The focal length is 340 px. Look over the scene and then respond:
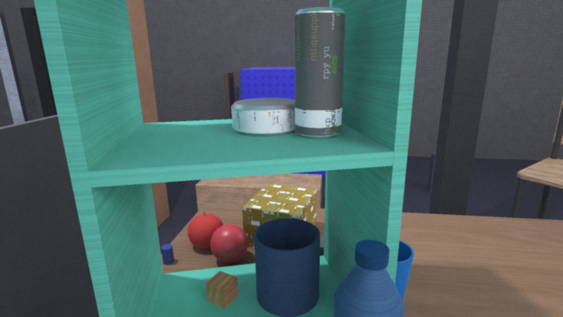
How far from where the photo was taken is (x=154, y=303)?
0.485m

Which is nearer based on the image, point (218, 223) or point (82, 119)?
point (82, 119)

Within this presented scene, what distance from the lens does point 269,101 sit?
419 mm

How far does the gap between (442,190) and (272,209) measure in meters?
1.269

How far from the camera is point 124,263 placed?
0.362m

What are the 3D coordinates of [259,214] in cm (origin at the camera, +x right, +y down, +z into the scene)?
(-4.0, 10.2, 62.6)

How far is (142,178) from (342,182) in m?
0.275

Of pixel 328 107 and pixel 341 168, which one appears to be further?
pixel 328 107

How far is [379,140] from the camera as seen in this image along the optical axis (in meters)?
0.353

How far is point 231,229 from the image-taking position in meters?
0.590

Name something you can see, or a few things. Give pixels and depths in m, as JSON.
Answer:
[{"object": "cap", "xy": [167, 254], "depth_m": 0.598}, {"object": "can", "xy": [319, 72], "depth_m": 0.351}, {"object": "ball", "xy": [229, 243], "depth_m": 0.575}, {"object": "mug", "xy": [287, 269], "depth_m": 0.439}]

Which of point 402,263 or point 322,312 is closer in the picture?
point 402,263

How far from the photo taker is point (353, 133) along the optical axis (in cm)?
40.1

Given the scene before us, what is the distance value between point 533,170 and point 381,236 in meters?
1.700

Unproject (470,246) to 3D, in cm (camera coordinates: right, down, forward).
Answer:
(35.9, 16.6, 64.7)

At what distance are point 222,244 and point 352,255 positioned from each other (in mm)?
228

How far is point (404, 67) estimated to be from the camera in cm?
30.3

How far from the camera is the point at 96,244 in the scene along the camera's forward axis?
11.84 inches
